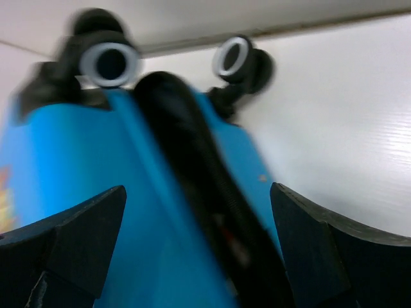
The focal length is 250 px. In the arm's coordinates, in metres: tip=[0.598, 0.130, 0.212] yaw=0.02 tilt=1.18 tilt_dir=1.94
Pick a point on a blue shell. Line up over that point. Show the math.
Blue shell: at (84, 193)
Where the gripper would land: (227, 189)
Offset right in the picture ~ -0.050 m
Offset up in the picture ~ -0.002 m
Picture right, in the arm's axes = (cos(yaw), sin(yaw)) = (cos(0.02), sin(0.02)) = (1.000, 0.020)
Picture up, in the arm's axes = (-sin(yaw), cos(yaw)) = (-0.020, 1.000)
Move = offset right * picture right + offset up * picture up = -0.050 * (1.000, 0.020) + (-0.002) * (-0.020, 1.000) = (-0.050, -0.003) m
Target = tip + move = (0.598, 0.130) + (-0.050, -0.003) = (0.548, 0.127) m
Distance to move = sqrt((-0.050)**2 + (-0.003)**2) = 0.050 m
Lined up to begin with (within 0.02 m)? 0.050 >= 0.02, so no
